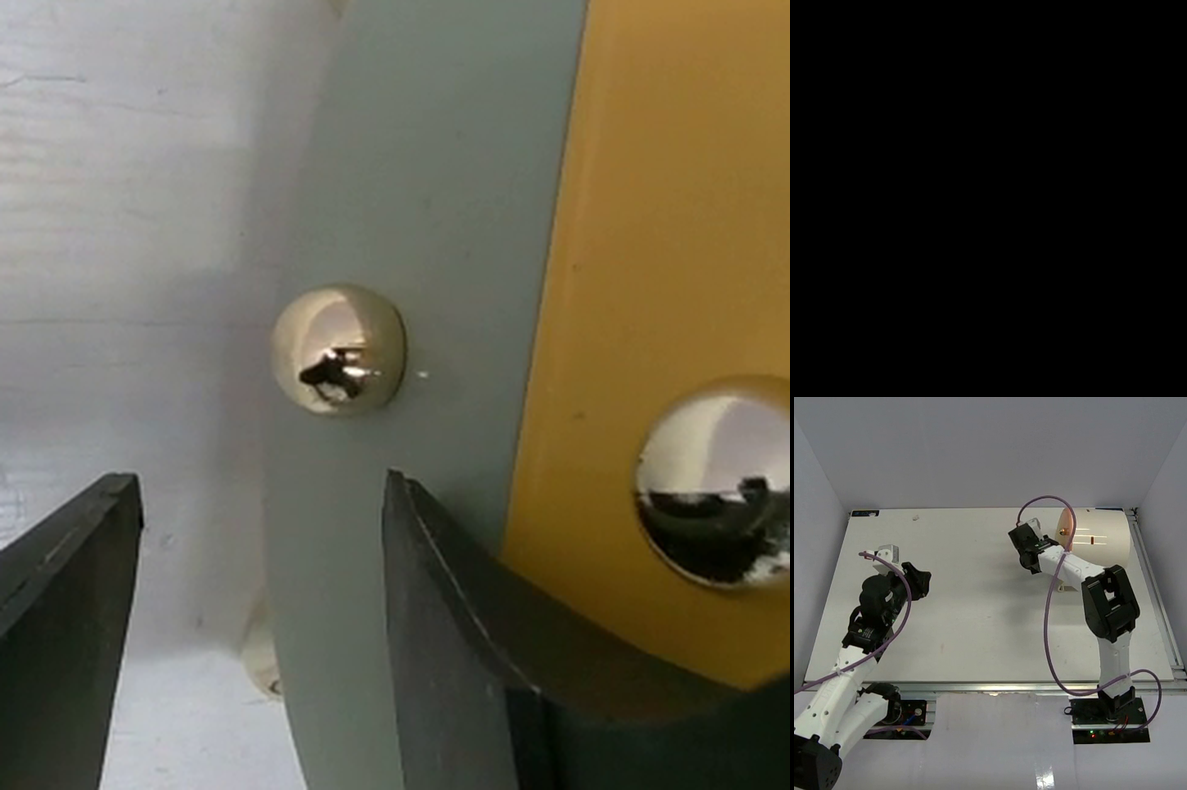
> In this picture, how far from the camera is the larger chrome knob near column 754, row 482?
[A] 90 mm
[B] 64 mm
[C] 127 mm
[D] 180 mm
A
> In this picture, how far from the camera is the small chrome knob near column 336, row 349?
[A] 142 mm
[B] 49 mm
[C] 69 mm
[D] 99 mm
A
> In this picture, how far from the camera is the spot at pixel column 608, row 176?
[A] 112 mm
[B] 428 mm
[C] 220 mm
A
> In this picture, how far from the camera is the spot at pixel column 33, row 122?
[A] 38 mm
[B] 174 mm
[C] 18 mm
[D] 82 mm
B
